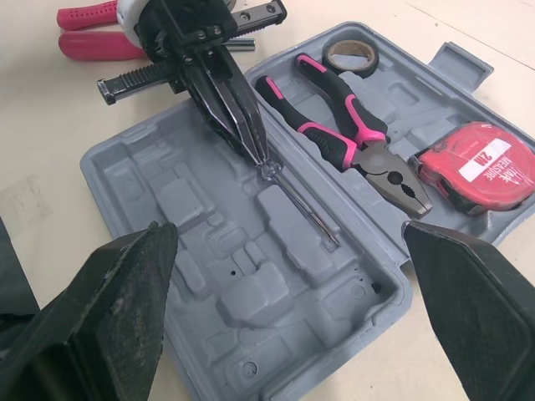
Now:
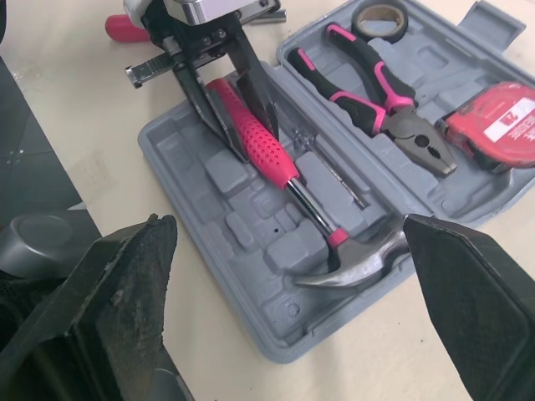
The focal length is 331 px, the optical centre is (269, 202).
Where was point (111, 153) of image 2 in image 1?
[50, 177]
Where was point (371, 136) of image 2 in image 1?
[341, 171]
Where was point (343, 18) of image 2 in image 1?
[313, 50]
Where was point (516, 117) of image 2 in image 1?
[490, 157]
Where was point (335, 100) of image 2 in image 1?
[303, 131]
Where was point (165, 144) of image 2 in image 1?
[112, 170]
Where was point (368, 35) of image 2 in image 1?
[339, 68]
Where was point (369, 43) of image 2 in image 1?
[340, 76]
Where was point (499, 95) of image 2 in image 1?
[472, 134]
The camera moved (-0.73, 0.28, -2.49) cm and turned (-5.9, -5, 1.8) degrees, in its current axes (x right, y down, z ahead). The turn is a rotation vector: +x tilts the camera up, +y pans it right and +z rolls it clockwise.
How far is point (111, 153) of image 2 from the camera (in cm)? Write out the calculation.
Same point in image 1: (50, 177)
Lens distortion: small
With the camera's turn undone = (50, 177) rotated by (5.9, 5, -1.8) degrees = (86, 151)
Shift in x = 86 - 111 = -25 px
Pixels from centre = 86 - 269 = -183 px
Depth = (focal length * move right - pixels from centre * move ahead) / shift = (331 * (-0.73) - (-183) * (-2.49)) / (-25) = (-241.63 - 455.67) / (-25) = -697.3 / (-25) = 27.9 cm
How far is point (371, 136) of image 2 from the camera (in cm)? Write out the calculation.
Same point in image 1: (341, 171)
Lens distortion: small
With the camera's turn undone = (341, 171) rotated by (5.9, 5, -1.8) degrees = (372, 132)
Shift in y = 132 - 136 = -4 px, too small to triangulate
Depth by eye: about 22.9 cm
